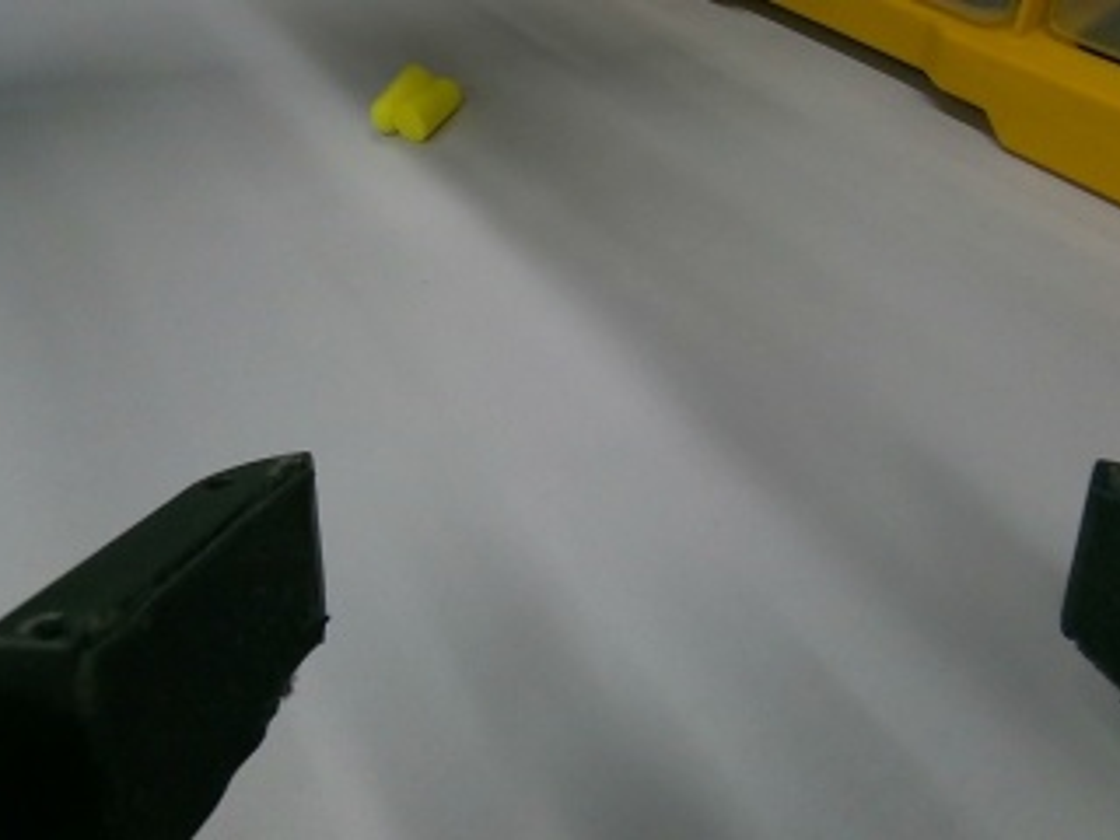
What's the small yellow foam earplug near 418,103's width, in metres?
For the small yellow foam earplug near 418,103, the width is 0.021 metres.

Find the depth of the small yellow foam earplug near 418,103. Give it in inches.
Along the camera's viewing axis, the small yellow foam earplug near 418,103 is 9.5 inches out.

